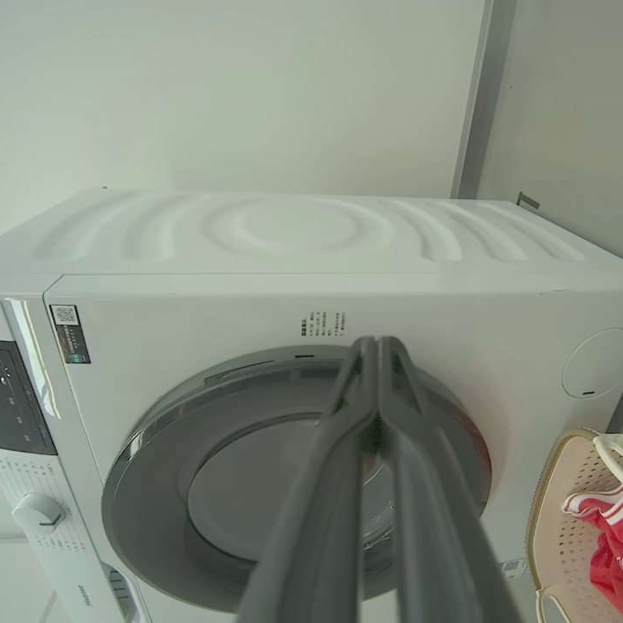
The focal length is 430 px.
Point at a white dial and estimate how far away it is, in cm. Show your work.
Pixel: (37, 513)
Edges: (19, 501), (55, 528)
Apparent size = √((55 - 19)² + (528 - 501)²) = 45 px
Actual size ≈ 5.2 cm
Depth = focal length · actual size / apparent size = 430 · 5.2 / 45 = 49.7 cm
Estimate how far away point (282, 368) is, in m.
0.423
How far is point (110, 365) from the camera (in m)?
0.428
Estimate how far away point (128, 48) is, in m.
0.779
